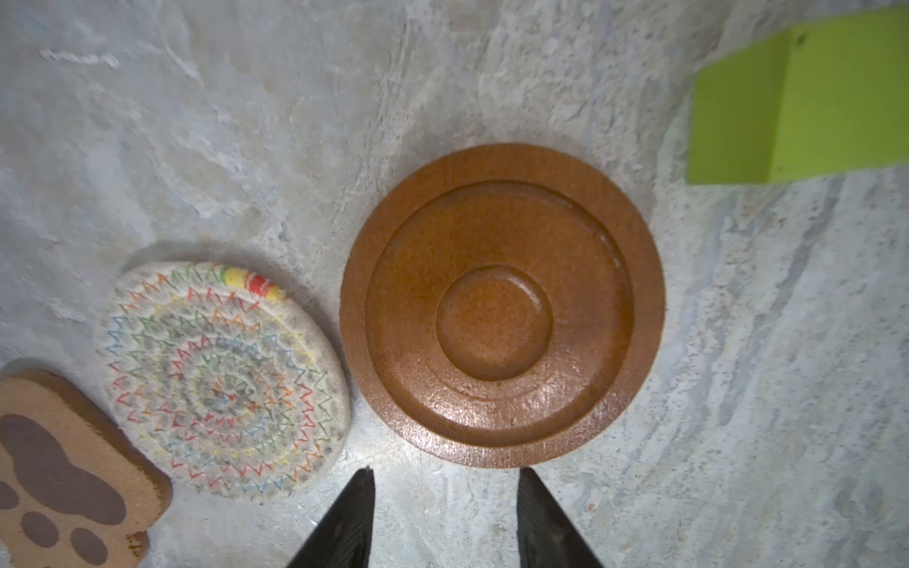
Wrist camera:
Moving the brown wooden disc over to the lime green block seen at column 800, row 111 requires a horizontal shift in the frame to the right.
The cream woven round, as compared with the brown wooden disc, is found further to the left in the image.
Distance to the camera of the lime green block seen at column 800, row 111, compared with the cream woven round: closer.
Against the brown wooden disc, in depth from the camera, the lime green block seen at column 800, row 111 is closer.
